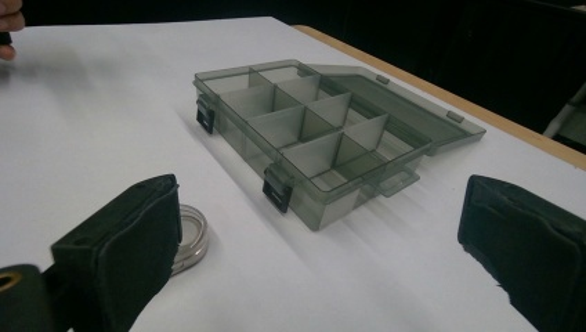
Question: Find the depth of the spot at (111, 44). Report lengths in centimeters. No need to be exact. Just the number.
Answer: 43

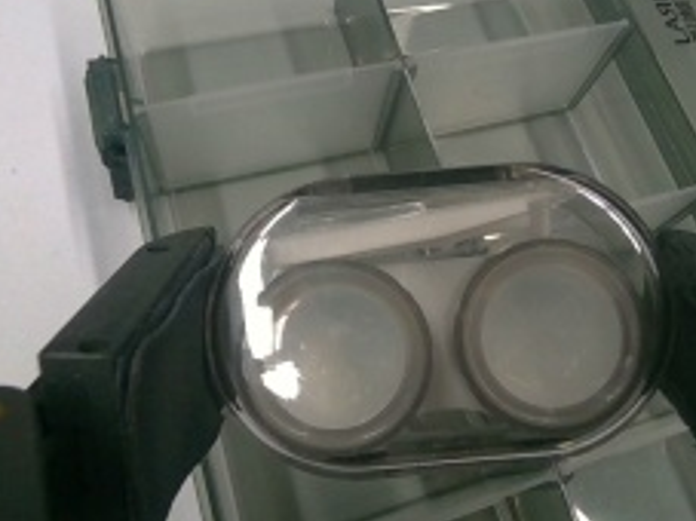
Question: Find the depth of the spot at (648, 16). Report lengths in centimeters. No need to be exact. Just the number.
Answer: 20

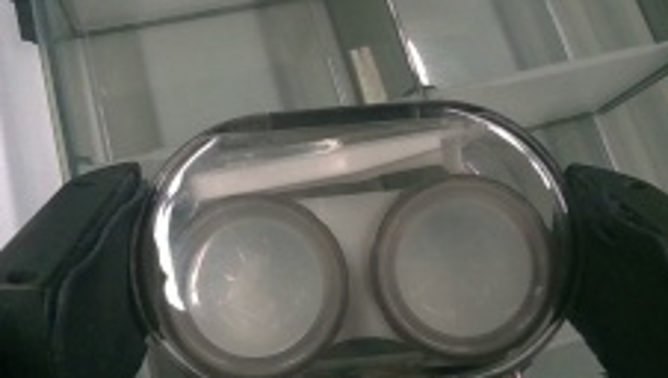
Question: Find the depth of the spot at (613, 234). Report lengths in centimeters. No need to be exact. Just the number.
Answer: 8

